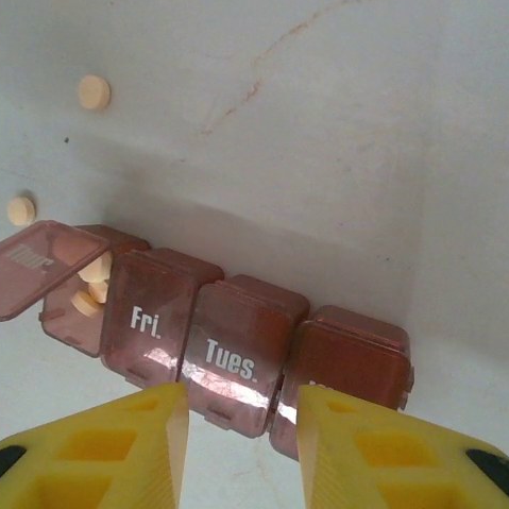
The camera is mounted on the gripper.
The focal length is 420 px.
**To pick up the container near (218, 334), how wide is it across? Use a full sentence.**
The true width of the container near (218, 334) is 2.7 cm.

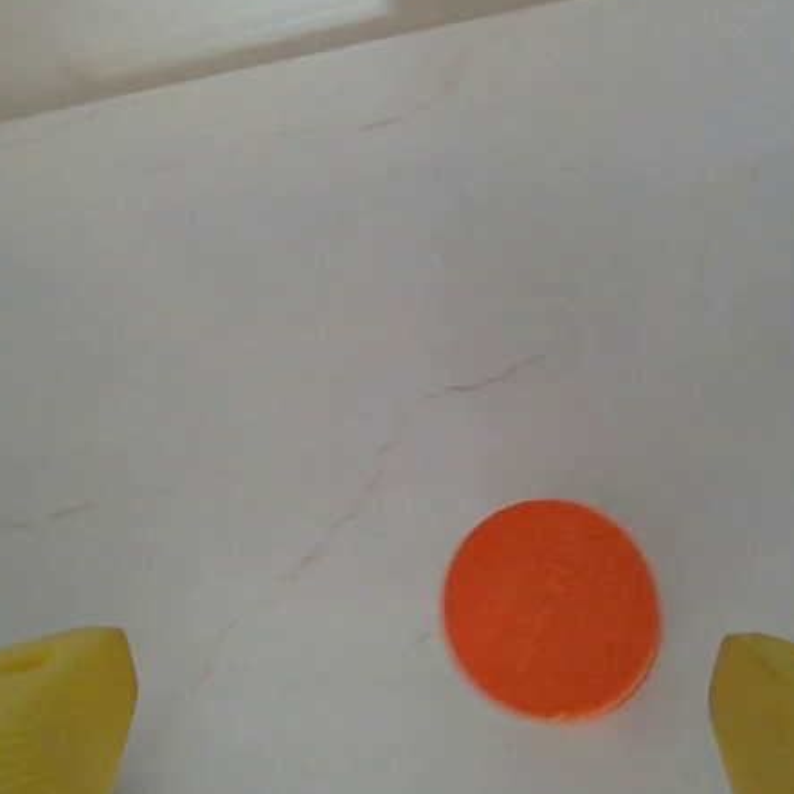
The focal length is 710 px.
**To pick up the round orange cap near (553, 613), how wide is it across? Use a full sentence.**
The true width of the round orange cap near (553, 613) is 5.0 cm.

